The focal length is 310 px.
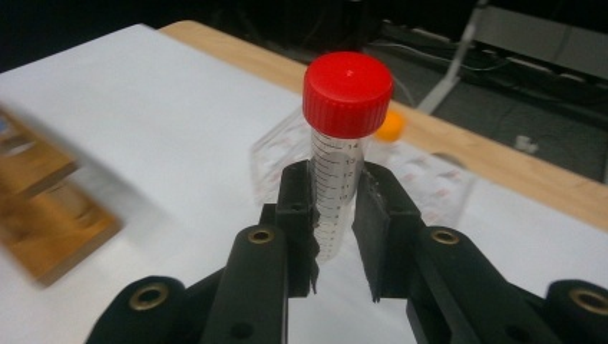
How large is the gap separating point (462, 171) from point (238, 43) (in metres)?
0.456

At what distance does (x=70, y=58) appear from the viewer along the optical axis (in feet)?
1.505

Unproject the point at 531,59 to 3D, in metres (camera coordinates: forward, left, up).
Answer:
(1.726, -1.272, 0.626)

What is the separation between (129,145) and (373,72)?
13.66 inches

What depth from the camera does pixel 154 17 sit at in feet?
4.200

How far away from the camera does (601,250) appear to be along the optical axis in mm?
277

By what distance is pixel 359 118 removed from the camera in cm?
5.9

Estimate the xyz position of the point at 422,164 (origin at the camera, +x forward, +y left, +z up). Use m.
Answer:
(0.240, -0.092, 0.006)

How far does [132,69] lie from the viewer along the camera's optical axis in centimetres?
44.7

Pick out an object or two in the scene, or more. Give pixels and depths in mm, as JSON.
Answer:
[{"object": "graduated tube", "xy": [343, 165], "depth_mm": 76}]

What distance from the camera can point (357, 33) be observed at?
1.604 meters

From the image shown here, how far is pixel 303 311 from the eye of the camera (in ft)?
0.758

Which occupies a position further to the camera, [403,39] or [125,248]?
[403,39]

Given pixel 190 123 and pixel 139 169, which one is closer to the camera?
pixel 139 169

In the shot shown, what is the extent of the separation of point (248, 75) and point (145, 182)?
220mm

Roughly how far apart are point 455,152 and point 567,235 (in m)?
0.140

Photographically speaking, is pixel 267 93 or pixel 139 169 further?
pixel 267 93

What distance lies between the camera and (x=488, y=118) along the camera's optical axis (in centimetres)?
144.7
